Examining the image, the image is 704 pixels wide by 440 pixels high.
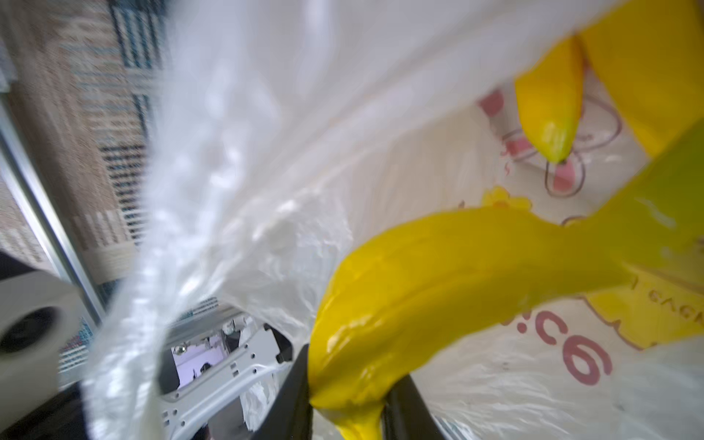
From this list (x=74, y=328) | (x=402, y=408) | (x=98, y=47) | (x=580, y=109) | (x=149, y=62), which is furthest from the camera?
(x=149, y=62)

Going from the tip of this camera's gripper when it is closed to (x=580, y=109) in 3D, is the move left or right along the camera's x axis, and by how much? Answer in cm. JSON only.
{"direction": "right", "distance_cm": 14.2}

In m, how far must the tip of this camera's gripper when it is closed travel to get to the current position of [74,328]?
0.14

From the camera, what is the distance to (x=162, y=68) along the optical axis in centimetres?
40.0

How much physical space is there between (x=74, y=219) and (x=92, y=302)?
160 mm

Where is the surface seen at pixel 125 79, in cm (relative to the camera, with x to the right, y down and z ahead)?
(-34.3, -19.9, 38.0)

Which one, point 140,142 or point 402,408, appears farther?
point 140,142

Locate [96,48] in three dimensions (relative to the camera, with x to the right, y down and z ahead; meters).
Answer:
(-0.357, -0.223, 0.349)

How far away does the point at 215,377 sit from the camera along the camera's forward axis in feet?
1.16

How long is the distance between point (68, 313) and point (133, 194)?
0.43 m

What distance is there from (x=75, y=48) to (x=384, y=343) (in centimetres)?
53.0

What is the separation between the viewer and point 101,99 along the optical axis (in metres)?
0.38

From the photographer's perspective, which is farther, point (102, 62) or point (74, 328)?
point (102, 62)

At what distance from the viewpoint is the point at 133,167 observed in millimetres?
436

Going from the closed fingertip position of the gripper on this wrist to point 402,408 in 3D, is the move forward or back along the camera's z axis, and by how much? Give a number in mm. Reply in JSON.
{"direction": "back", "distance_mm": 31}

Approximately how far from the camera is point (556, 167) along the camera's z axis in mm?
175

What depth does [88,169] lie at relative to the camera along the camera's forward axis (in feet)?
1.32

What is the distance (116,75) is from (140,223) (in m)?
0.24

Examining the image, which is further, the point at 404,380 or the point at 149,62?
the point at 149,62

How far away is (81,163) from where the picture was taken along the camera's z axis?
0.39 metres

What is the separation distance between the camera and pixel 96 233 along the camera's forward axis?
1.463 ft

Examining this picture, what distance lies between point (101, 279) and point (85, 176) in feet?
0.65

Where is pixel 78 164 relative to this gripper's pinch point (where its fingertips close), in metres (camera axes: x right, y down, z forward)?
(-0.429, -0.130, 0.296)

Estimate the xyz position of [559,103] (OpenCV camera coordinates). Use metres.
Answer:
(0.130, -0.065, 0.152)

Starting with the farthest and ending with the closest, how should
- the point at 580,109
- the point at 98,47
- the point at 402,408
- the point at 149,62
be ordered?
the point at 149,62 > the point at 98,47 > the point at 580,109 > the point at 402,408

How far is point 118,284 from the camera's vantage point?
19.94 inches

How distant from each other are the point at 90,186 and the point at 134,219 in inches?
3.27
